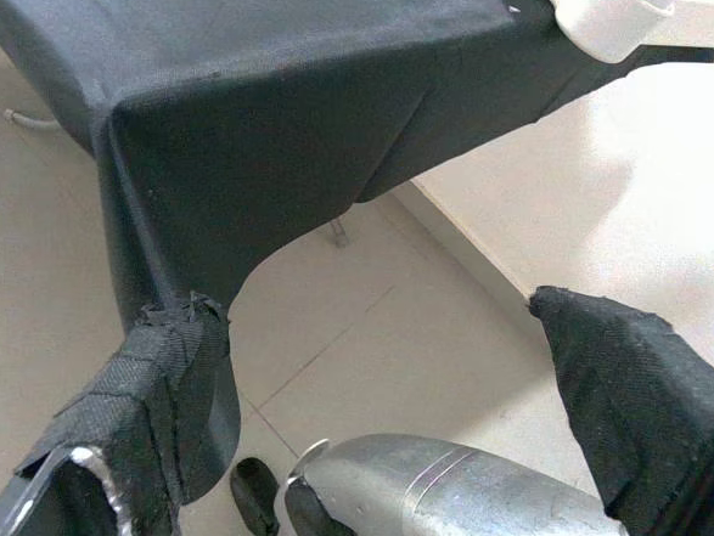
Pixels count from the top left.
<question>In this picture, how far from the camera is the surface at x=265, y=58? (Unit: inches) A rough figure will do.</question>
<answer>7 inches</answer>
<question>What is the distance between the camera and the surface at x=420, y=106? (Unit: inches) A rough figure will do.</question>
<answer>10 inches</answer>
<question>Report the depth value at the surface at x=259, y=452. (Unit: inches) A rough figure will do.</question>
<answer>31 inches</answer>
